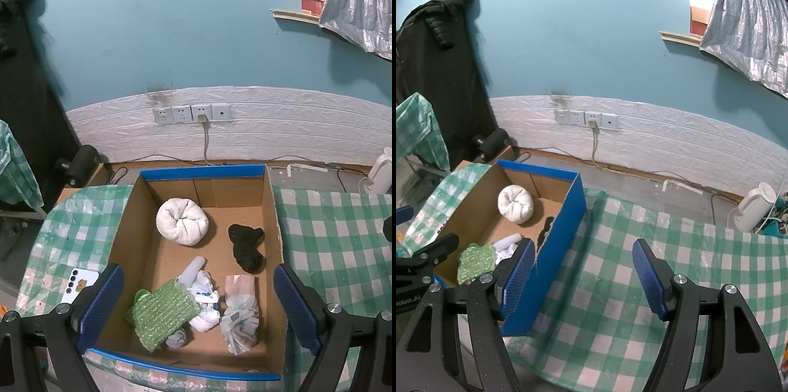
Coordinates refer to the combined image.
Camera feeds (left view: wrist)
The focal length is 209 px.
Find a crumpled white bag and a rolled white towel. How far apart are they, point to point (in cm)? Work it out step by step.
Crumpled white bag: pixel (204, 298), depth ≈ 28.1 cm
Rolled white towel: pixel (182, 221), depth ≈ 35.5 cm
Gap in the image plane ≈ 11.2 cm
Depth gap = 35.5 - 28.1 = 7.4 cm
Straight-line distance = √(gap in the image plane² + depth gap²) = √(11.2² + 7.4²) = 13.4 cm
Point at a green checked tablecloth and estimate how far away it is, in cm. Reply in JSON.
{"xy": [335, 236], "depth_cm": 34.7}
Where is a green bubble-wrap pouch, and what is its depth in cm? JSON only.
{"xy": [161, 313], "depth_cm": 27.2}
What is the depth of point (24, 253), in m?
0.85
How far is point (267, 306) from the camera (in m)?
0.28
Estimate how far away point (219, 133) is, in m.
0.89
